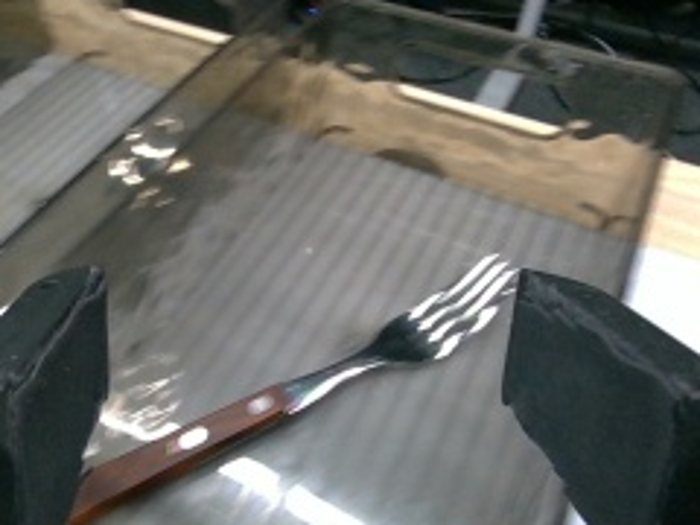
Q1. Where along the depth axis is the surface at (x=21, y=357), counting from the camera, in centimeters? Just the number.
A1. 6.5

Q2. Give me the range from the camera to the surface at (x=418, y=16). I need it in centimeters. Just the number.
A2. 29.7

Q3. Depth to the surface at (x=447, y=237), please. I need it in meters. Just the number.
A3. 0.308

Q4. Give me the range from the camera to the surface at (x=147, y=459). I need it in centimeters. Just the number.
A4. 21.1

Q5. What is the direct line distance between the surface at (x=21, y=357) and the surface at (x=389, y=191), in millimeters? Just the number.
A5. 270

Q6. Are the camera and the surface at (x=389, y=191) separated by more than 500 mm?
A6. no

